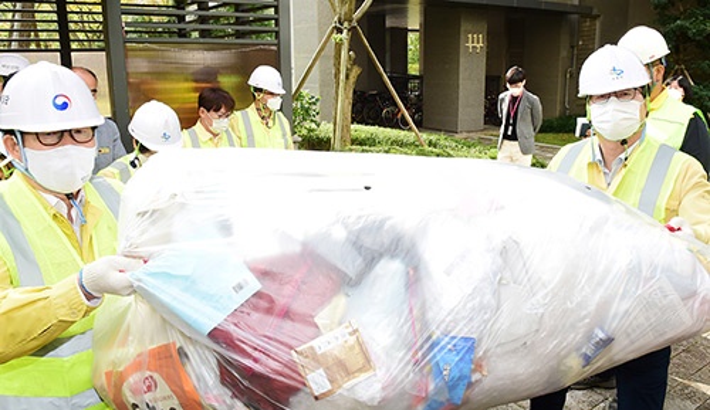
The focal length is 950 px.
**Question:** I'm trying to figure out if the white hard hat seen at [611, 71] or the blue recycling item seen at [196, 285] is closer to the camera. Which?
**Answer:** the blue recycling item

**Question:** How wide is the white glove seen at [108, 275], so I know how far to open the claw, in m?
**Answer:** 0.09 metres

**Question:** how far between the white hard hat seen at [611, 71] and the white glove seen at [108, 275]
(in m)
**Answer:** 1.63 metres

